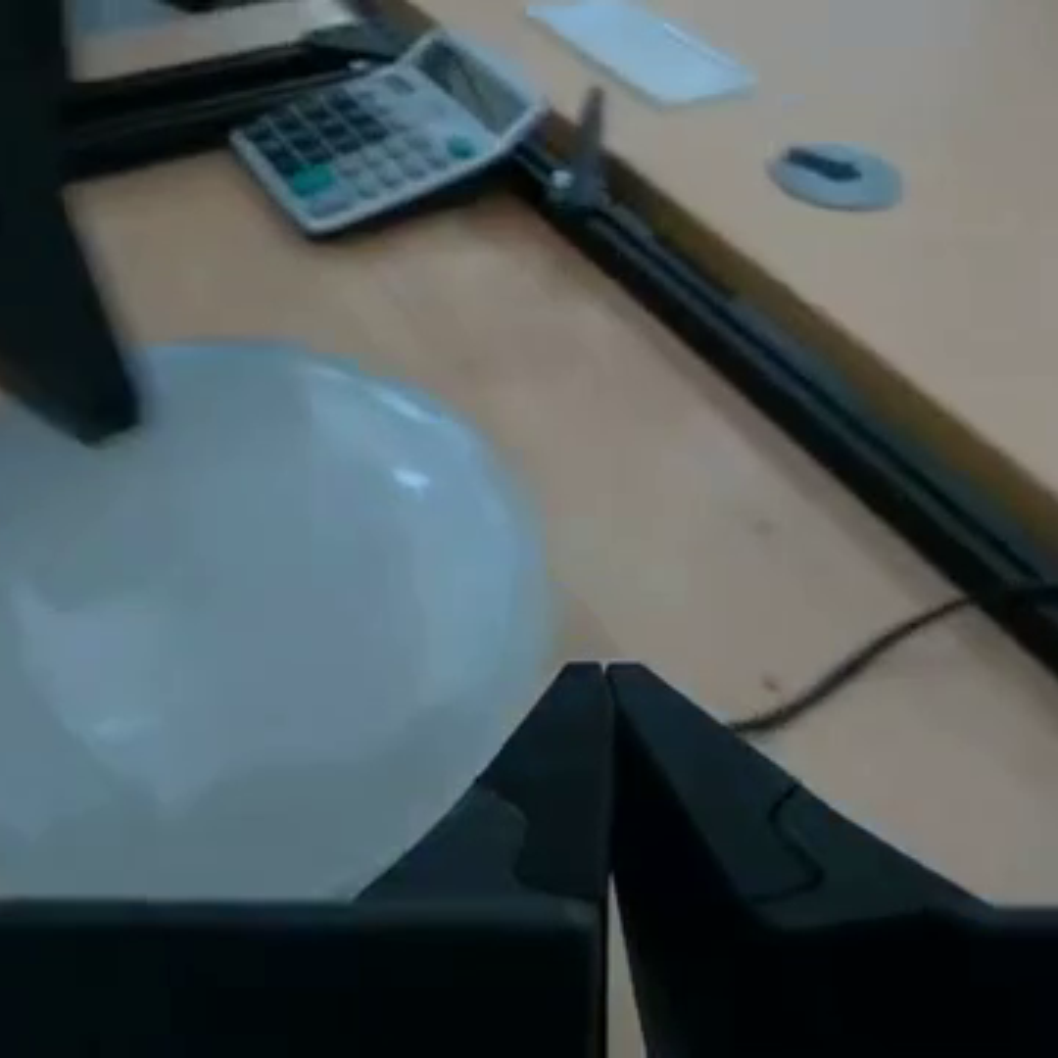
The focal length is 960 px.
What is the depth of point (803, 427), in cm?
39.3
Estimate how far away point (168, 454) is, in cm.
16.4
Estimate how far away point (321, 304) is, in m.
0.447
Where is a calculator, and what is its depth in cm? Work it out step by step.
Position in the image: (392, 133)
Endpoints: (268, 193), (516, 71)
Size in the image = √((516 - 268)² + (193 - 71)²) = 276 px
Physical size ≈ 14.9 cm
Distance from the camera = focal length × physical size / size in the image = 960 × 14.9 / 276 = 51.8 cm
